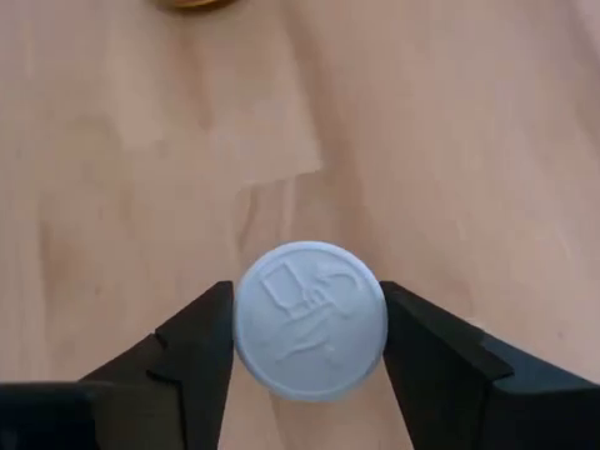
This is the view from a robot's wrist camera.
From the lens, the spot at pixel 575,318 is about 17 centimeters away.
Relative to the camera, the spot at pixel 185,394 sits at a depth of 6 centimeters.
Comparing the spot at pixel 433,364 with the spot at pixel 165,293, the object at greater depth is the spot at pixel 165,293.
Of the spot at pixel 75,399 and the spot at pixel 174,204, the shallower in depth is the spot at pixel 75,399.
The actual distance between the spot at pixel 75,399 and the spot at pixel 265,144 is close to 17 centimeters.
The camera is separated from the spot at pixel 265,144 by 19 centimeters.
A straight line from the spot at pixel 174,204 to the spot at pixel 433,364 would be 14 centimeters long.
